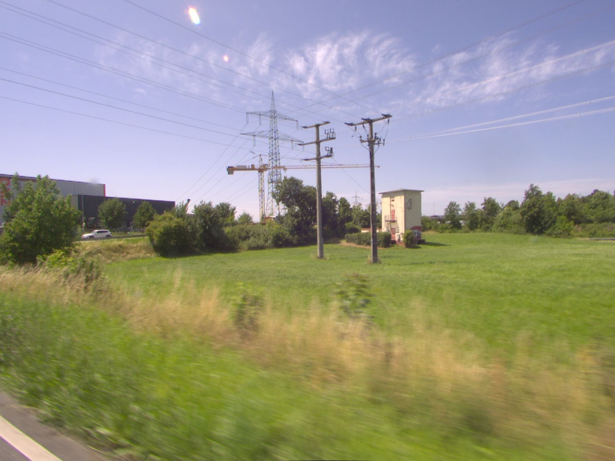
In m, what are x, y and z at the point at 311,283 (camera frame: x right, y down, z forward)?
(0.24, 2.88, 21.15)

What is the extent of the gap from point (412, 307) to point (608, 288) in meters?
10.4

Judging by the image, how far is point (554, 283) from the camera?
19246 mm

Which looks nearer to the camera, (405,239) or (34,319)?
(34,319)

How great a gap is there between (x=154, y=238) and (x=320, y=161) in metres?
27.5

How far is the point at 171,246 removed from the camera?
58.7 metres

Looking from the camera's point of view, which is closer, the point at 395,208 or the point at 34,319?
the point at 34,319

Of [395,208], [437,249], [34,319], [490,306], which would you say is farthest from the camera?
[395,208]

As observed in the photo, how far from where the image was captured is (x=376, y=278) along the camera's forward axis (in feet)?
75.0

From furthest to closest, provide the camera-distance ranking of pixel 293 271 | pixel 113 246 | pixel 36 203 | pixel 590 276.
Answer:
pixel 113 246, pixel 36 203, pixel 293 271, pixel 590 276

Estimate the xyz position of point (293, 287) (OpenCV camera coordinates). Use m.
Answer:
(-0.76, 2.97, 20.46)

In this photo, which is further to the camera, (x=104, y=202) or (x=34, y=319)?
(x=104, y=202)

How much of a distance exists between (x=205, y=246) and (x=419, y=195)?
41434mm

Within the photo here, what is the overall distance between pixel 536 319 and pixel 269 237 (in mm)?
65157

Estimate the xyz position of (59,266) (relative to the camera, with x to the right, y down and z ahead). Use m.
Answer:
(-8.07, 1.14, 12.76)

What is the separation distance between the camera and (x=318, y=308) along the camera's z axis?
561 inches

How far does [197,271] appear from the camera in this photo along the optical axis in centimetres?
3055

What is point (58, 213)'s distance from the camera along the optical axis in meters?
43.9

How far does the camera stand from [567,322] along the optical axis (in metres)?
11.5

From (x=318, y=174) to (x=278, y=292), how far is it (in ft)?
103

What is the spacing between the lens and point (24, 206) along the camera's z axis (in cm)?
4093

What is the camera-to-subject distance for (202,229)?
6382cm

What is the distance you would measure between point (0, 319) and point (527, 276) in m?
26.9
